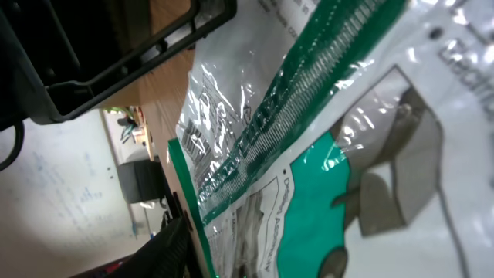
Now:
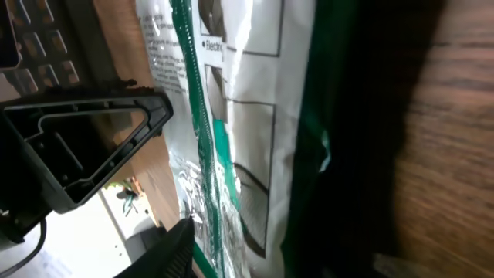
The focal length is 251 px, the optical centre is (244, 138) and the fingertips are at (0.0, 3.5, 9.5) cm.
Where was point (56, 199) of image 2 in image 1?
[34, 102]
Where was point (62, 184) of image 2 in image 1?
[44, 81]
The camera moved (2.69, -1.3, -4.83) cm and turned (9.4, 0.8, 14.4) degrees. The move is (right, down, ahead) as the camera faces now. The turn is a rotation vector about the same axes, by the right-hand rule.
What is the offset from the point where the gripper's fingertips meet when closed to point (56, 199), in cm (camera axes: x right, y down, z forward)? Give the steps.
In image 1: (34, 102)
Lens distortion: small
Without the rotation = (34, 102) rotated by (-9.4, -0.8, -14.4) degrees = (29, 197)
Parallax in x = 29 − 56 = -27 px
Pixels from centre = 29 − 244 = -215 px
Depth = (focal length × move right − pixels from centre × move ahead) ÷ parallax = (251 × 2.69 − (-215) × (-4.83)) ÷ (-27) = (675.19 − 1038.45) ÷ (-27) = -363.26 ÷ (-27) = 13.5 cm
Right of the camera = (x − centre x) × depth ÷ focal length = (56 − 244) × 13.5 ÷ 251 = -10.1 cm
Down from the camera = (y − centre y) × depth ÷ focal length = (199 − 138) × 13.5 ÷ 251 = 3.3 cm
From the fingertips = (right, down, depth) − fingertips = (-10.1, 3.3, 13.5) − (0.0, 3.5, 9.5) = (-10.1, -0.2, 4.0) cm
Between the fingers? no
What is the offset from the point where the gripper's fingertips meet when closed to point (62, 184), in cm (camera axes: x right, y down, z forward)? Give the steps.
In image 1: (44, 81)
Lens distortion: small
Without the rotation = (44, 81) rotated by (-9.4, -0.8, -14.4) degrees = (37, 174)
Parallax in x = 37 − 62 = -25 px
Pixels from centre = 37 − 244 = -207 px
Depth = (focal length × move right − pixels from centre × move ahead) ÷ parallax = (251 × 2.69 − (-207) × (-4.83)) ÷ (-25) = (675.19 − 999.81) ÷ (-25) = -324.62 ÷ (-25) = 13.0 cm
Right of the camera ≈ -9.6 cm
Down from the camera ≈ 2.4 cm
From the fingertips = (right, down, depth) − fingertips = (-9.6, 2.4, 13.0) − (0.0, 3.5, 9.5) = (-9.6, -1.1, 3.5) cm
Between the fingers? no
